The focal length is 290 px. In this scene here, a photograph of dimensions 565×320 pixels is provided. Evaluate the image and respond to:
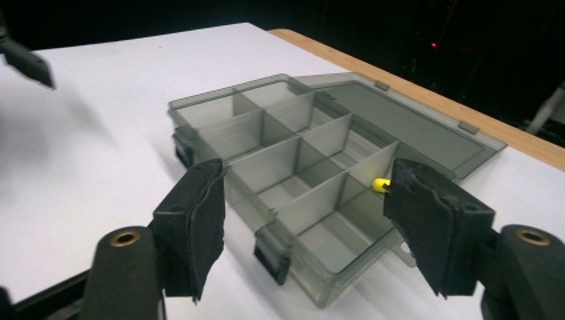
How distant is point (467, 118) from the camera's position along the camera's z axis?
394mm

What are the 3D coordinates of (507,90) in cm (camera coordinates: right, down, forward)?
(127.4, -39.6, 162.6)

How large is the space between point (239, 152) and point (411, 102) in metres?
0.237

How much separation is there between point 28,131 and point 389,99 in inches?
15.18

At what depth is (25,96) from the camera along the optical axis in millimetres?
310

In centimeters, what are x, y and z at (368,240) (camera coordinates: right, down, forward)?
(6.0, 5.6, 20.1)

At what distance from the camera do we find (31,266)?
0.562ft

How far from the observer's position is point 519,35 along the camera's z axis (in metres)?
1.485

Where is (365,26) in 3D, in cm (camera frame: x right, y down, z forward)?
(41.9, -66.9, 144.0)

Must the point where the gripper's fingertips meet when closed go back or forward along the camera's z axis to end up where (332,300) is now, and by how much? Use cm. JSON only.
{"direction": "forward", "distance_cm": 5.3}

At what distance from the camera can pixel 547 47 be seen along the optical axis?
1.445 meters

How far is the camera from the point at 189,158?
0.742 ft

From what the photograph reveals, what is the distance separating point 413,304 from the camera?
6.75 inches

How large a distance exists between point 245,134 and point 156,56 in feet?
0.856

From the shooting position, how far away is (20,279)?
0.541 ft

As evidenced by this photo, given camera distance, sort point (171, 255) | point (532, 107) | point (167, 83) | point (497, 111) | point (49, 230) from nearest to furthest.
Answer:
point (171, 255) → point (49, 230) → point (167, 83) → point (532, 107) → point (497, 111)

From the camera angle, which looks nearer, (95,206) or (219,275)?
(219,275)

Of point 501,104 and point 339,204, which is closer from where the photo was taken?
point 339,204

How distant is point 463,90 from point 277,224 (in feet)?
5.007

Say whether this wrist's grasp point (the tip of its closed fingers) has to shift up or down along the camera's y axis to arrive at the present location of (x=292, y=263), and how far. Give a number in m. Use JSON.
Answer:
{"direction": "down", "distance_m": 0.051}

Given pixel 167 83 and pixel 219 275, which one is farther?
pixel 167 83

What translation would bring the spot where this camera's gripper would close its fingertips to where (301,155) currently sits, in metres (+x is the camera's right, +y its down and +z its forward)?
(0.007, -0.010, 0.117)

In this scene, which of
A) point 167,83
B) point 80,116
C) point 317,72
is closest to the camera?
point 80,116

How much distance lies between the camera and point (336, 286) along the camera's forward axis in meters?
0.141

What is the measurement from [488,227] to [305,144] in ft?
0.520

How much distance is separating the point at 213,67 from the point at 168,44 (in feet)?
0.371

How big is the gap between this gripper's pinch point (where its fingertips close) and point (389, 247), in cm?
8.1
